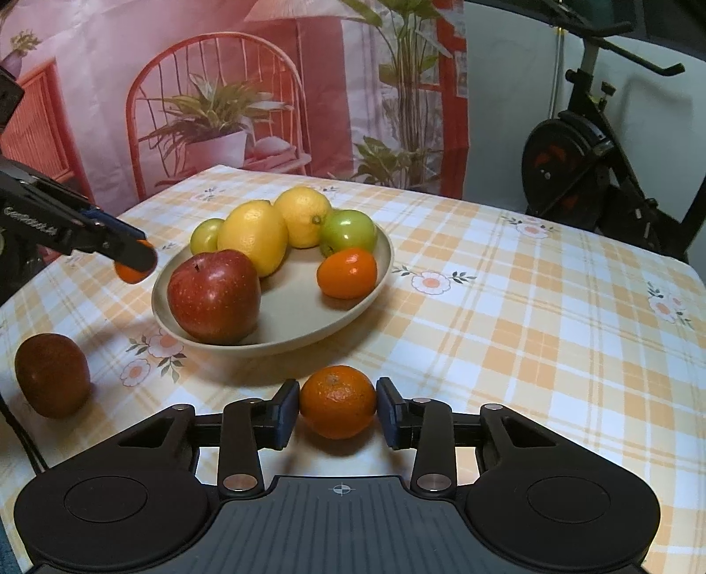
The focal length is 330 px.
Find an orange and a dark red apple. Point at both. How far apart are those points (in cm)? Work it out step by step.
Orange: at (336, 399), depth ≈ 13.8 cm
Dark red apple: at (214, 293), depth ≈ 17.6 cm
Difference across the image ≈ 8.3 cm
Depth difference = 17.6 - 13.8 = 3.8 cm
Distance = √(difference across the image² + depth difference²) = √(8.3² + 3.8²) = 9.1 cm
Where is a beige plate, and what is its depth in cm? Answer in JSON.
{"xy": [298, 315], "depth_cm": 23.3}
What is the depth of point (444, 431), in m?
0.077
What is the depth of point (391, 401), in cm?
11.2
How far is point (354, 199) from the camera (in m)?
0.401
